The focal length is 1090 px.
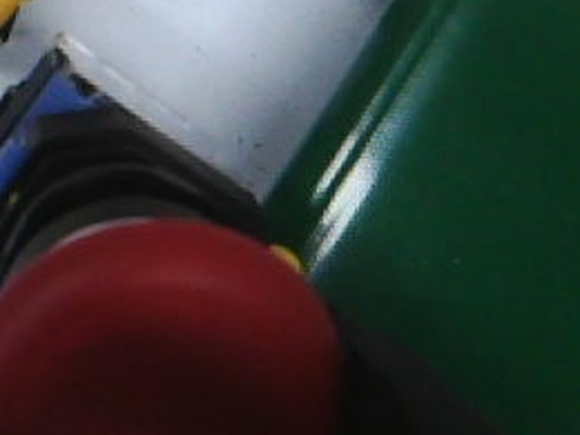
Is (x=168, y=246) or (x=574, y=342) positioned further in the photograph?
(x=574, y=342)

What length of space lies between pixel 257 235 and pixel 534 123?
0.070m

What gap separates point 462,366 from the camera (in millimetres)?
234

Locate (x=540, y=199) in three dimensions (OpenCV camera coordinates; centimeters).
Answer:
(5.0, -0.4, 23.0)

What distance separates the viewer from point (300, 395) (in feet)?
0.365

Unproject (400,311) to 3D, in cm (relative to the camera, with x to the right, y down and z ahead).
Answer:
(2.2, 1.9, 22.7)

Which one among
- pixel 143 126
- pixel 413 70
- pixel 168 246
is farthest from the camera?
pixel 413 70

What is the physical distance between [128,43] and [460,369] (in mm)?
111

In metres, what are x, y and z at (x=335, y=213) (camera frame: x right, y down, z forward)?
(0.009, -0.001, 0.220)

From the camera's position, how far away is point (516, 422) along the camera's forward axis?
0.785 feet

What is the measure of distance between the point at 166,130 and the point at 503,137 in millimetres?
90

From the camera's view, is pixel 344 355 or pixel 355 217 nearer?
pixel 344 355

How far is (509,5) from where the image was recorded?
219 mm

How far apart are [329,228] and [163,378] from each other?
4.59 inches

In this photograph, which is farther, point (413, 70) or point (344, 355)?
point (413, 70)

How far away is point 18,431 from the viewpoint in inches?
4.12

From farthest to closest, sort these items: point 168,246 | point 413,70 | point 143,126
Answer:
point 413,70
point 143,126
point 168,246

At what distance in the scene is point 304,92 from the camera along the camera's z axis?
0.284m

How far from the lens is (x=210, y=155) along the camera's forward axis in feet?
0.923

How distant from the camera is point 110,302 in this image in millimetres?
103

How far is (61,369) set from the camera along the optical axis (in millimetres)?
104

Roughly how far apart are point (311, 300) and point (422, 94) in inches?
4.45

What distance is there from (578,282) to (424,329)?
0.110 feet
